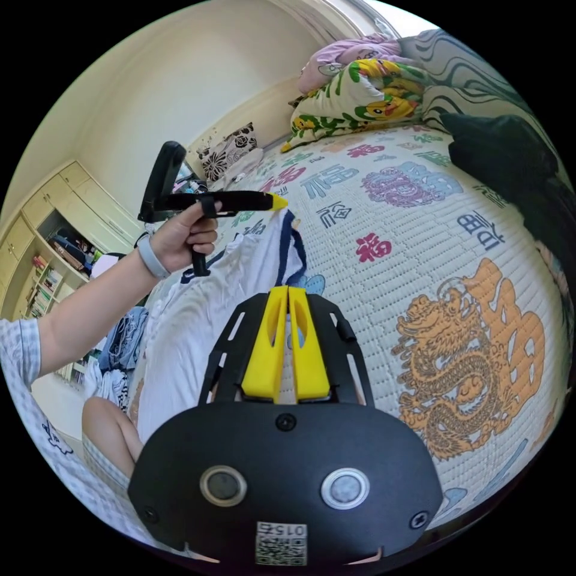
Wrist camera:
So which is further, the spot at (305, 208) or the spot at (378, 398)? the spot at (305, 208)
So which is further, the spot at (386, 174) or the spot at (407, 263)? the spot at (386, 174)
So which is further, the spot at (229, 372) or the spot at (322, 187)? the spot at (322, 187)
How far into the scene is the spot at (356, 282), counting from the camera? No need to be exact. 210 millimeters
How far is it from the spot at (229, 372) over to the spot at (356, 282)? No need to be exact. 191 millimeters
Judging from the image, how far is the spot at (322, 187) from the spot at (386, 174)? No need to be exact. 165 millimeters
